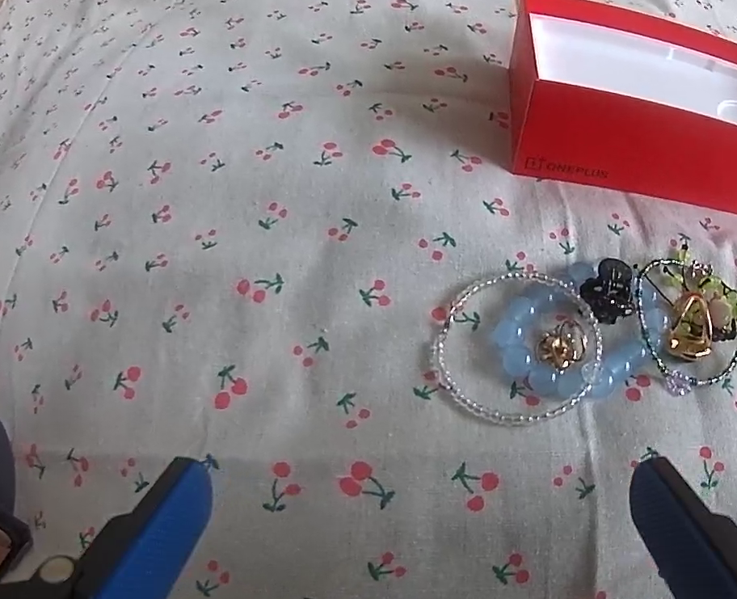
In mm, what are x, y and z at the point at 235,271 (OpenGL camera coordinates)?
(-56, 12, -204)

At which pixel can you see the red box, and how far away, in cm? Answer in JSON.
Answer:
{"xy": [673, 170], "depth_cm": 19.8}

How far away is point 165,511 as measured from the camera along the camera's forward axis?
8.5 centimetres

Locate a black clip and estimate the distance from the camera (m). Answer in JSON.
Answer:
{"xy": [610, 290], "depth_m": 0.178}

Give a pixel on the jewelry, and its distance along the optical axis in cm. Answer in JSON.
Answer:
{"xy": [608, 331], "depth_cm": 18.1}

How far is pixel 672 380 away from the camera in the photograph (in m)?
0.17

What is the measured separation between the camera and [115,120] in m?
0.27

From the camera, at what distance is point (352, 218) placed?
21.1 centimetres

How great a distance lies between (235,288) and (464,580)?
141 millimetres

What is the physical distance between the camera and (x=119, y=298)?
0.21 metres

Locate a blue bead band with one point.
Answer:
(519,339)

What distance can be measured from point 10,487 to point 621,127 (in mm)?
324

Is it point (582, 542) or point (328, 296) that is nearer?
point (582, 542)

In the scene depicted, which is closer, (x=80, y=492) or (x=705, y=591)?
(x=705, y=591)

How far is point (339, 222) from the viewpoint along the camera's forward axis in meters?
0.21

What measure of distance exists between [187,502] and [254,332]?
0.10m

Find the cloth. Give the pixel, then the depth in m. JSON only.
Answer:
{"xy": [276, 267], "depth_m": 0.203}

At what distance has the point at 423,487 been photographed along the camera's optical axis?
15.5 cm

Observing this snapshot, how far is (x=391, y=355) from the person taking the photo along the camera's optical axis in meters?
0.18

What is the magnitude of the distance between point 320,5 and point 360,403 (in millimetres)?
277

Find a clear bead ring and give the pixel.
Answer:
[478, 381]

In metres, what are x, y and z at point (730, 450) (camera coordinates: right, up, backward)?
(0.139, -0.058, -0.148)

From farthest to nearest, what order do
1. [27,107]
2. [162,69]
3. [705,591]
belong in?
[27,107] → [162,69] → [705,591]
